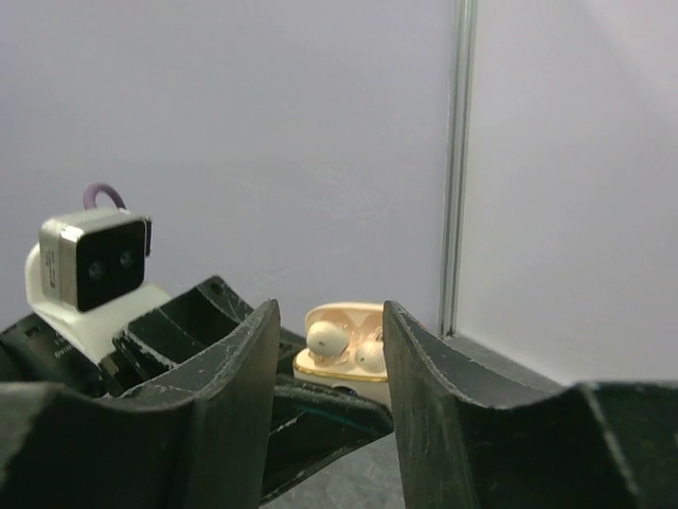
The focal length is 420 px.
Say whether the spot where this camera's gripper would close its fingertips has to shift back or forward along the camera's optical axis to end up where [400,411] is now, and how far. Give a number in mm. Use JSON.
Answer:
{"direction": "back", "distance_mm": 38}

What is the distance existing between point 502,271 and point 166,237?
2.053 feet

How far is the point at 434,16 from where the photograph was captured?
0.769 m

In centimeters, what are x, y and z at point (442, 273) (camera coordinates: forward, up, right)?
(92.9, -3.9, 23.6)

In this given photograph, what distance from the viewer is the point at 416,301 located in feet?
2.998

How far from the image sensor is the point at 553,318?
0.749m

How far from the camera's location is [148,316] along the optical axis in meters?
0.187

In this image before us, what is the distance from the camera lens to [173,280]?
62.9 centimetres

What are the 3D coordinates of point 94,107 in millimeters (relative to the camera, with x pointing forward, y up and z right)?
(528, 190, -311)

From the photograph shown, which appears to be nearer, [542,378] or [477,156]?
[542,378]

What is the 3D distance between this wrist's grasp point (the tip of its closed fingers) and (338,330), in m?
0.034

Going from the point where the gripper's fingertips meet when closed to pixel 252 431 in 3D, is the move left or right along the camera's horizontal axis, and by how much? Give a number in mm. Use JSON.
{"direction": "left", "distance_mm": 19}

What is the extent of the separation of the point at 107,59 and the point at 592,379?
2.894 ft

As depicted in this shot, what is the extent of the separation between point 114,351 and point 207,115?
49.5 centimetres

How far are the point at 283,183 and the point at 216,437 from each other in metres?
0.639

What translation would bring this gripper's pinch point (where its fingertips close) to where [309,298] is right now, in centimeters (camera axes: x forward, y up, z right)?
(61.7, -5.8, -4.8)

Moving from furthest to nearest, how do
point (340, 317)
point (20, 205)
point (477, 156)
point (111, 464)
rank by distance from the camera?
point (477, 156) > point (20, 205) > point (340, 317) > point (111, 464)

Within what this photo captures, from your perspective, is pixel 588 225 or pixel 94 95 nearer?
pixel 94 95

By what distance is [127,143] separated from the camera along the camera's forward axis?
21.89 inches

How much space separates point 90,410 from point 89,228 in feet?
0.561

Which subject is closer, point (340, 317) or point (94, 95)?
point (340, 317)

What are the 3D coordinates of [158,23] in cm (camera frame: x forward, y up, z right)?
(54.2, 30.6, -23.6)

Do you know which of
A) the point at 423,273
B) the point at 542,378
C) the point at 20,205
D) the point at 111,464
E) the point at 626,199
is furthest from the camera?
the point at 423,273

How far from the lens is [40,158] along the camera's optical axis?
510 millimetres

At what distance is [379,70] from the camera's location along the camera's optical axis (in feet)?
2.407

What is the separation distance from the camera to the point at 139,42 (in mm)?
536

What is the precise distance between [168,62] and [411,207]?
50.4 centimetres
